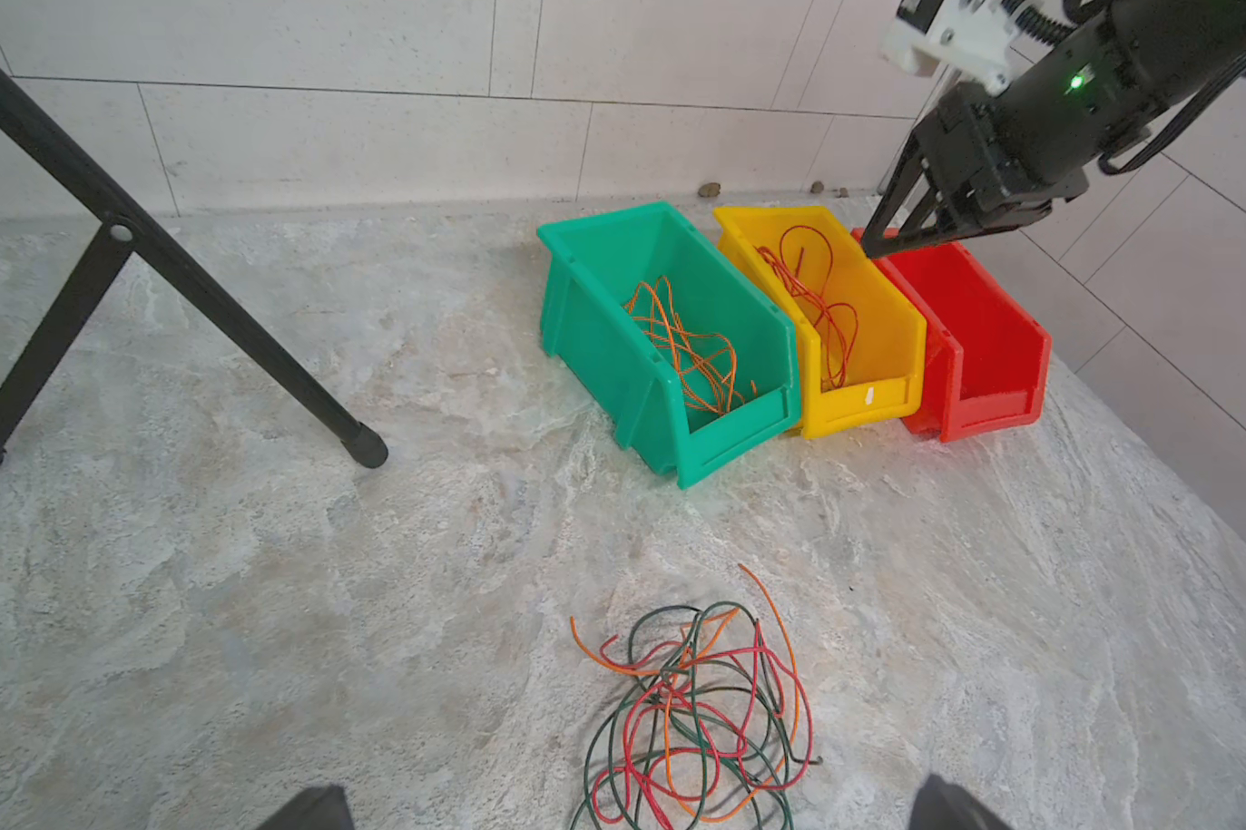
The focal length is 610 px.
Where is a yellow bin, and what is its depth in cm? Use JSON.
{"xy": [887, 364], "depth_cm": 47.9}
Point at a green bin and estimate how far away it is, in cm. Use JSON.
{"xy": [614, 250], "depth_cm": 44.2}
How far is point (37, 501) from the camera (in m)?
0.293
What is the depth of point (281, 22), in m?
0.398
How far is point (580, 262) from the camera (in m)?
0.383
